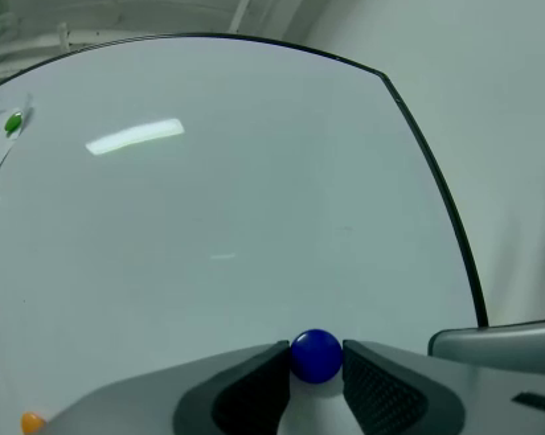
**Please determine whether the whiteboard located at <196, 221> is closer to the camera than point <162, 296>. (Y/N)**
N

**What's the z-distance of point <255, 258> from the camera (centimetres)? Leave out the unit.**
12

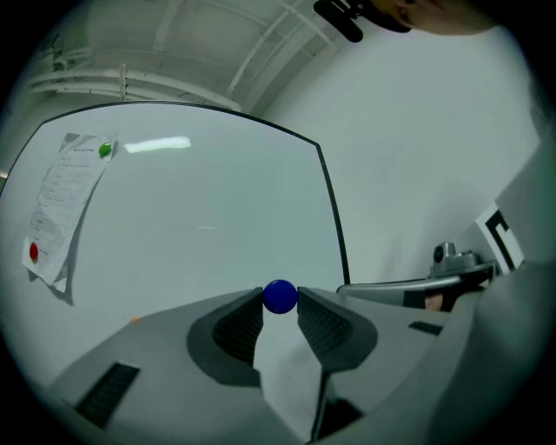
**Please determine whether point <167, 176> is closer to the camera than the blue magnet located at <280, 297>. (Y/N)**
N

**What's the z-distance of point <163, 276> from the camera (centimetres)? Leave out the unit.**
13

